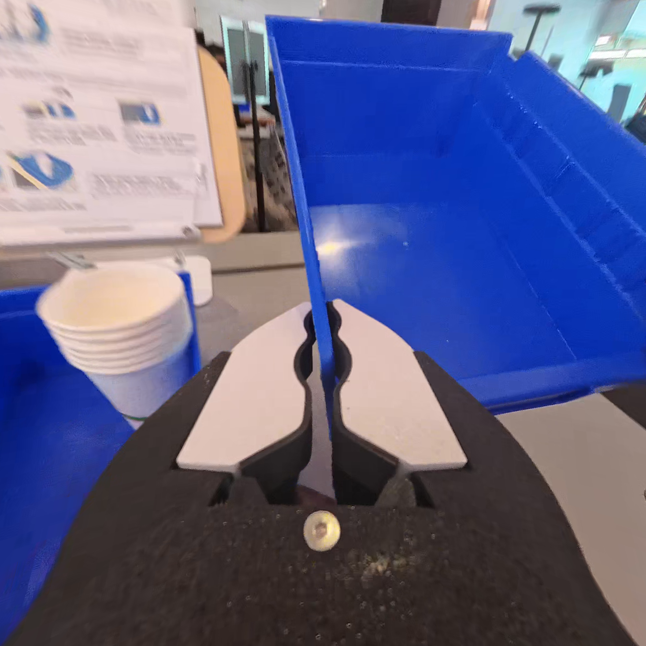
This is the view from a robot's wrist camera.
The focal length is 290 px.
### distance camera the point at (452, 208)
approximately 11.0 inches

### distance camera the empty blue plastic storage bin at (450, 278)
approximately 9.5 inches

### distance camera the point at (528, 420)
approximately 13.4 inches

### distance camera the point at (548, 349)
approximately 8.4 inches

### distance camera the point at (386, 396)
approximately 3.1 inches

